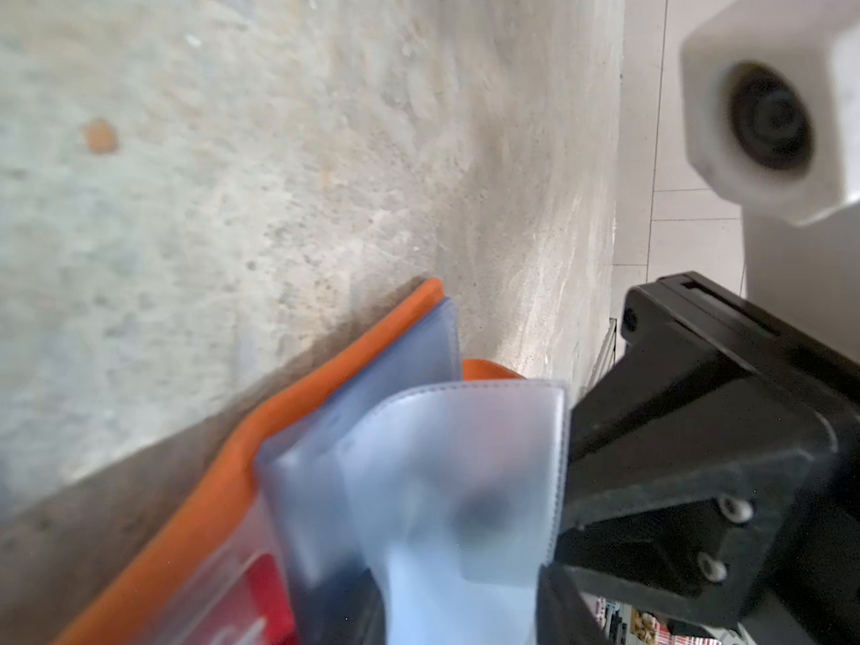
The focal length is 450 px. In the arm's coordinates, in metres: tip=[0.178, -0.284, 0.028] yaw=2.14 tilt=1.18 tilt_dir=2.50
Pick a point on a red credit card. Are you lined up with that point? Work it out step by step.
Red credit card: at (252, 627)
Spot straight below the gripper: (413, 578)
Gap right in the image ≈ -0.037 m
Gap up in the image ≈ 0.016 m (as if seen from straight overhead; perspective puts the point's pixel below the landing spot)
Image right, in the arm's axes = (cos(yaw), sin(yaw)) = (cos(2.14), sin(2.14)) = (-0.539, 0.842)
Image up, in the arm's axes = (-sin(yaw), cos(yaw)) = (-0.842, -0.539)
Move = gap right × image right + gap up × image up = -0.037 × (-0.539, 0.842) + 0.016 × (-0.842, -0.539) = (0.006, -0.040) m
Goal = tip + move = (0.178, -0.284) + (0.006, -0.040) = (0.184, -0.324) m
Distance to move = √(0.006² + (-0.040)²) = 0.040 m
Lined up (within 0.02 m)? 0.040 ≥ 0.02, so no
